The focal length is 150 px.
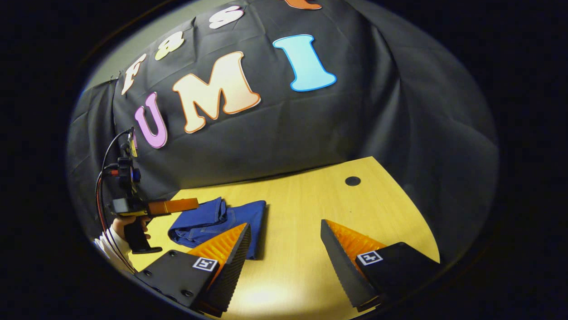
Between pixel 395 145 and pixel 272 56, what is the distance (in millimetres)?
602

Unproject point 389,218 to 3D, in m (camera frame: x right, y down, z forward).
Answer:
(0.261, 0.161, 0.263)

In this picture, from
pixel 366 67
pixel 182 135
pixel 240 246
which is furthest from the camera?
pixel 182 135

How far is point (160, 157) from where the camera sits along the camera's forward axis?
0.519 metres

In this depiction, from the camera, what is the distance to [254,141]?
0.489m

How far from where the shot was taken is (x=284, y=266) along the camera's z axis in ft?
0.761

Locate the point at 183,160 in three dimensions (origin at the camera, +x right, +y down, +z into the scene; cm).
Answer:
(-44.2, 0.2, 53.1)

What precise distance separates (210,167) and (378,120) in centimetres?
68.8

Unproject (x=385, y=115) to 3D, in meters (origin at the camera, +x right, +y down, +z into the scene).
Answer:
(0.381, -0.192, 0.423)

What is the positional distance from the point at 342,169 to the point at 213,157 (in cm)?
48.9

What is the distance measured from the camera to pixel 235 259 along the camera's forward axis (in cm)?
8.1

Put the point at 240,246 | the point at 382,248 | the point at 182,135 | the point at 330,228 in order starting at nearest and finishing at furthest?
the point at 382,248, the point at 240,246, the point at 330,228, the point at 182,135

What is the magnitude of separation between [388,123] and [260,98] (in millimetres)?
477

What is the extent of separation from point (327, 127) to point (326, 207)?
0.934ft

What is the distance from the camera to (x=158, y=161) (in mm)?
529

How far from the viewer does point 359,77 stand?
14.59 inches

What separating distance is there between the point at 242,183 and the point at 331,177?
1.159 ft

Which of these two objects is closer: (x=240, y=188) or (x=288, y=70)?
(x=288, y=70)

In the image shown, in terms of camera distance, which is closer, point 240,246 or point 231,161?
point 240,246

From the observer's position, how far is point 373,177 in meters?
0.413

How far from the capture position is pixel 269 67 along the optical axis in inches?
14.40

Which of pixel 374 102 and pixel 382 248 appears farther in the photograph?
pixel 374 102

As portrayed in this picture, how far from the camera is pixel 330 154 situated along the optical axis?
0.504 m
